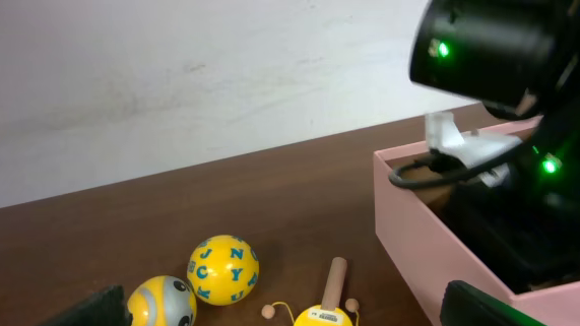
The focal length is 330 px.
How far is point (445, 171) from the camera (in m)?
0.254
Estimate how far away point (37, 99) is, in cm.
51.2
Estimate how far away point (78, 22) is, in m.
0.476
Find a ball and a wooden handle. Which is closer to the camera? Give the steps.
Ball: at (222, 264), depth: about 28.1 cm
Wooden handle: at (338, 267), depth: about 31.4 cm
Comparison: 28.1 < 31.4
Answer: ball
